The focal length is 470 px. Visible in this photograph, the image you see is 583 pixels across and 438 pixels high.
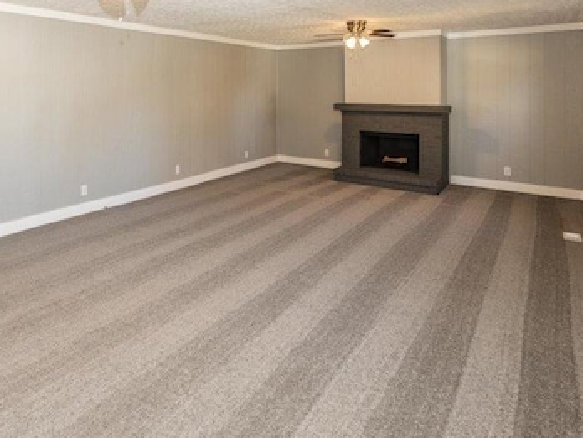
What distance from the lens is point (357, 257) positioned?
15.0 ft

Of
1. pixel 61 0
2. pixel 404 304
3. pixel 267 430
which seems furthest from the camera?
pixel 61 0

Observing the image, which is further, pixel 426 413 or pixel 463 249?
pixel 463 249

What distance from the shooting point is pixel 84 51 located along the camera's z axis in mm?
5336

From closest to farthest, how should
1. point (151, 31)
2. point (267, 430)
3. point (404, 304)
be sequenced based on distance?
point (267, 430) < point (404, 304) < point (151, 31)

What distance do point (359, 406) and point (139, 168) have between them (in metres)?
5.02

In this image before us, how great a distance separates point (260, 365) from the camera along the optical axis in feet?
8.99

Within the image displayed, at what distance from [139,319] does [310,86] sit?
7.14 meters

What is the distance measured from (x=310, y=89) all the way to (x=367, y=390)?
7536mm

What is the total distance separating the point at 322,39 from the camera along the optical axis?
8352mm

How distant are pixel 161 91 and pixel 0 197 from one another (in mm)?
2887

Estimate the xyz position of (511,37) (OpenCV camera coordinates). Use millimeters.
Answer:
(3114, -2669, 7431)

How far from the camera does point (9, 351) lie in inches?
103

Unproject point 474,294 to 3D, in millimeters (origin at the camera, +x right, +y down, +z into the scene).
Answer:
(1299, 535, 3895)

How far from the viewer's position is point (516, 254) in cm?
487

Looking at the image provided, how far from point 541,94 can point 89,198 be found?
649 centimetres

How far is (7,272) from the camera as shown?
3.75m

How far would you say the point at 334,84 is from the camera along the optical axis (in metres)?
9.10

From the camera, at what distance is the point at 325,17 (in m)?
5.95

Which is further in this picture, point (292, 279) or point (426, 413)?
point (292, 279)

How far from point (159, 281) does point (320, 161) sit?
6.19 m

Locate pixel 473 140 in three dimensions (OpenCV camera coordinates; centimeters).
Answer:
(275, -127, 803)

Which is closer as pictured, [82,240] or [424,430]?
[424,430]
